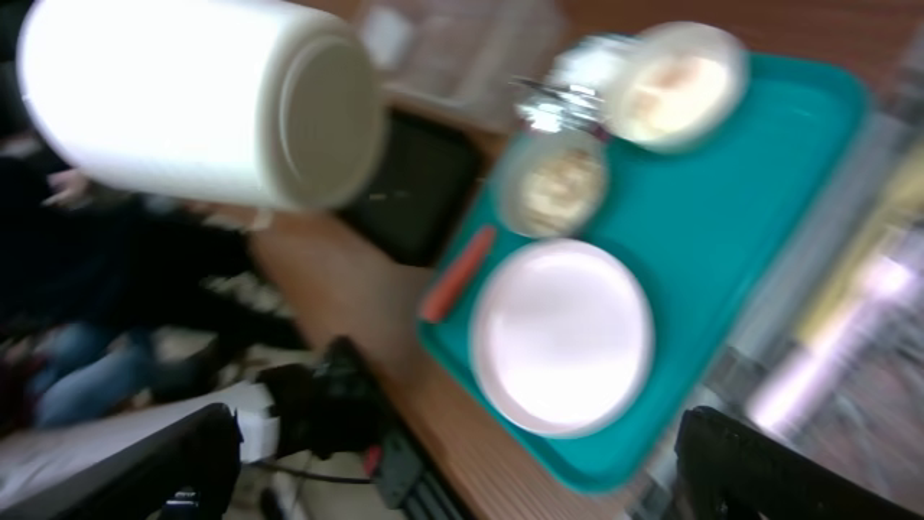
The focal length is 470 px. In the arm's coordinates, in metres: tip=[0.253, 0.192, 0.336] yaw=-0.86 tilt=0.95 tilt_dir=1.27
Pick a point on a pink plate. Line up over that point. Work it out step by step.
Pink plate: pixel (563, 334)
Where the gripper would land: (721, 424)
Offset right in the image ≈ -0.128 m
Offset up in the image ≈ 0.083 m
Image right, in the arm's axes = (cos(yaw), sin(yaw)) = (cos(-0.86), sin(-0.86)) = (0.652, -0.758)
Image up, in the arm's axes = (-sin(yaw), cos(yaw)) = (0.758, 0.652)
Move = offset right × image right + offset up × image up = -0.128 × (0.652, -0.758) + 0.083 × (0.758, 0.652) = (-0.021, 0.151) m
Target = tip + move = (0.253, 0.192) + (-0.021, 0.151) = (0.232, 0.343) m
Length of the move = √((-0.021)² + 0.151²) = 0.152 m
Lined up to begin with (within 0.02 m)? 0.152 ≥ 0.02, so no
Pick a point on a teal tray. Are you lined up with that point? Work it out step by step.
Teal tray: pixel (700, 214)
Where the gripper would land: (721, 424)
Offset right in the image ≈ 0.009 m (measured in the arm's xy plane; from this camera angle, the point appears left of the landing spot)
Offset up in the image ≈ 0.174 m
Image right, in the arm's axes = (cos(yaw), sin(yaw)) = (cos(-0.86), sin(-0.86)) = (0.652, -0.758)
Image up, in the arm's axes = (-sin(yaw), cos(yaw)) = (0.758, 0.652)
Move = offset right × image right + offset up × image up = 0.009 × (0.652, -0.758) + 0.174 × (0.758, 0.652) = (0.138, 0.107) m
Target = tip + move = (0.253, 0.192) + (0.138, 0.107) = (0.391, 0.299) m
Length of the move = √(0.138² + 0.107²) = 0.175 m
Lined up (within 0.02 m)? 0.175 ≥ 0.02, so no
